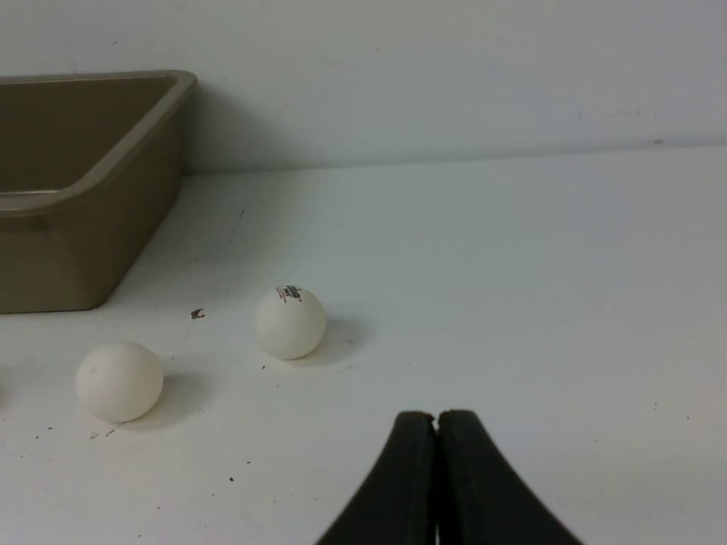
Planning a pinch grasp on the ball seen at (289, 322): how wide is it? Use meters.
Something like 0.038 meters.
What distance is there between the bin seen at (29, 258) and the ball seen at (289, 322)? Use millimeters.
Around 162 millimeters.
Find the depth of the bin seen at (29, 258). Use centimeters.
It's 39.2 centimeters away.
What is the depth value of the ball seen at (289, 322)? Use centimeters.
Approximately 35.6 centimeters.
